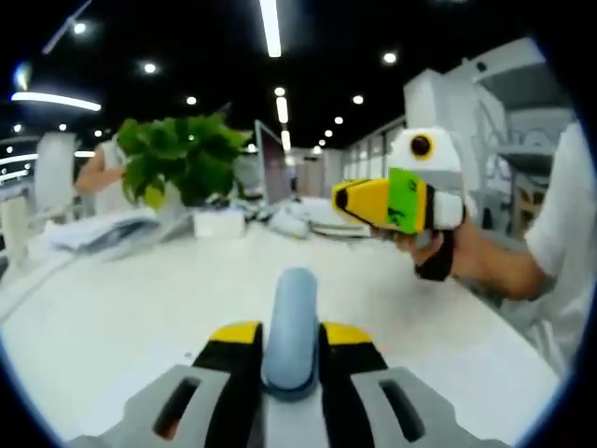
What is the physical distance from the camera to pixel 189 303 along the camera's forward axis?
0.154 metres

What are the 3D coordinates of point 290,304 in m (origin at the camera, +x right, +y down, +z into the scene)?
(-0.003, 0.035, 0.091)

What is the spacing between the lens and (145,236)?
1.026 feet

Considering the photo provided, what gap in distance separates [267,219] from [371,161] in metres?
5.301

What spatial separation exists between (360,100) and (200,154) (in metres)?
4.000

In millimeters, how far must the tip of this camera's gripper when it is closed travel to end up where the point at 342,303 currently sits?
69

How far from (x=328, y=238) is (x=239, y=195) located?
0.271 metres

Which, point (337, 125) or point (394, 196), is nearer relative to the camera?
point (394, 196)

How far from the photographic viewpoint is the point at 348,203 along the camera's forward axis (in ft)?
0.261

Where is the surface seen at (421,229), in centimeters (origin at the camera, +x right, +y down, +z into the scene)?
(6.5, -0.2, 9.1)

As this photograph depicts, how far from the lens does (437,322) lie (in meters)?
0.131

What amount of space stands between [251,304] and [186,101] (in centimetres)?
469.3

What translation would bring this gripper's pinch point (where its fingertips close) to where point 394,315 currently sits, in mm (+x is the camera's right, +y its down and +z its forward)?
(88, 23, 27)

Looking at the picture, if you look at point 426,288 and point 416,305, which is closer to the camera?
point 416,305

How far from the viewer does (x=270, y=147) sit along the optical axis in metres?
0.538

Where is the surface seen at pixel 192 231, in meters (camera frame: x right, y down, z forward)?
(-0.221, -0.002, 0.379)

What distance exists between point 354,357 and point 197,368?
6.5 centimetres

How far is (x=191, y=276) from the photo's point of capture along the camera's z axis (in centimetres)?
20.5

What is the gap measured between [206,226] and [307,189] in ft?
21.932

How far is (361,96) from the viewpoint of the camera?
3028mm

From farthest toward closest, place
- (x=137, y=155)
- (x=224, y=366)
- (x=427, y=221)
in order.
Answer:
1. (x=137, y=155)
2. (x=427, y=221)
3. (x=224, y=366)

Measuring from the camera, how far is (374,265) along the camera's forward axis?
266mm

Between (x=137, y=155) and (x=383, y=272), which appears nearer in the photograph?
(x=383, y=272)

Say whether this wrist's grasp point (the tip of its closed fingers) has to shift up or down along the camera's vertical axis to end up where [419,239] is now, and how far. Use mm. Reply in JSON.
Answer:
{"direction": "up", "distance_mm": 45}

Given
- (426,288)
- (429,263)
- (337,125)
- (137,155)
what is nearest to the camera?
(429,263)

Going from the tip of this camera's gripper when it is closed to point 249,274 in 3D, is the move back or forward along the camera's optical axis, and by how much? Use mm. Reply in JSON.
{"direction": "forward", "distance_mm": 100}

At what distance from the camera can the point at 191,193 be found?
0.344 metres
